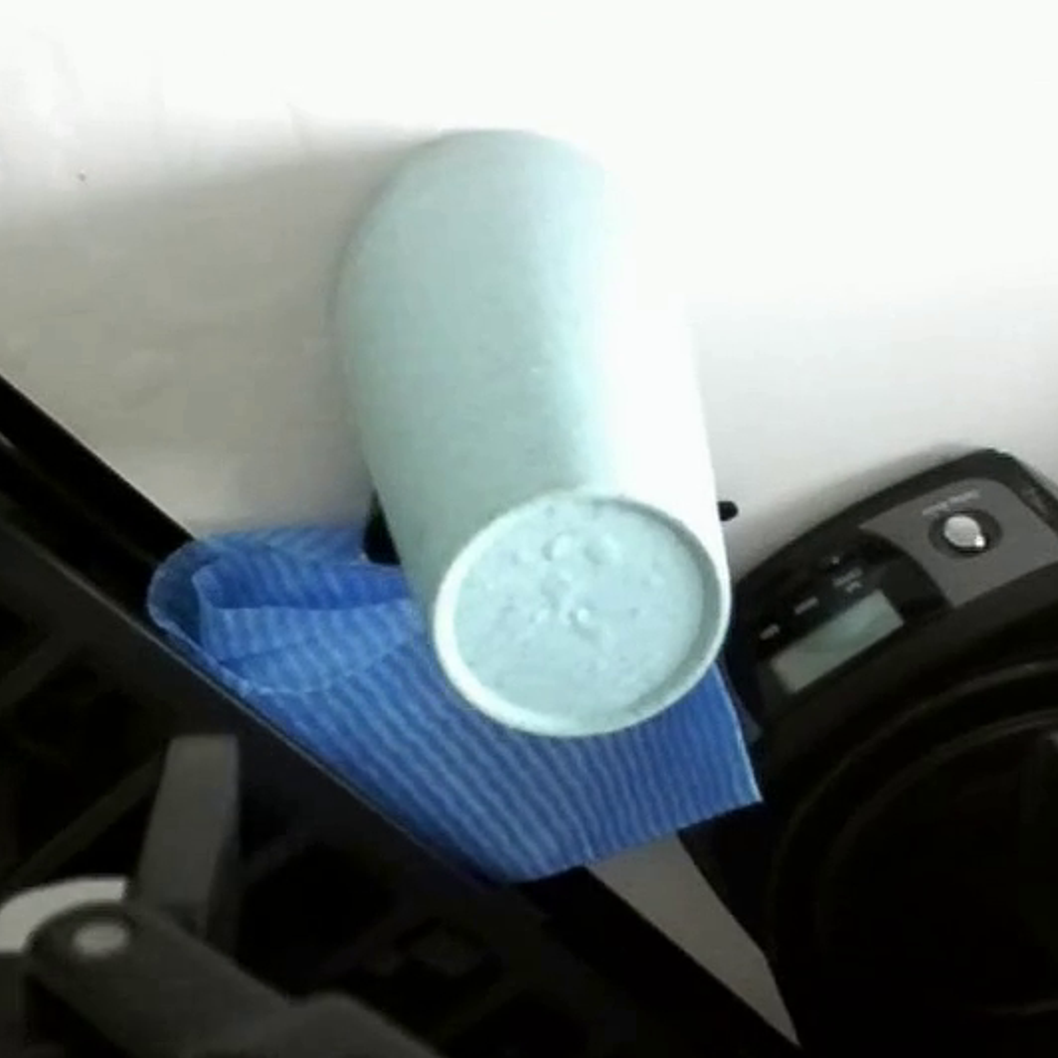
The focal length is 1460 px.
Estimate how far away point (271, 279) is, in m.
0.397
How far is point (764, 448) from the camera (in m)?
0.429
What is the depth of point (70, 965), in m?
0.112
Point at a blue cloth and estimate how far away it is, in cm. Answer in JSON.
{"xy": [293, 619], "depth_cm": 43.6}
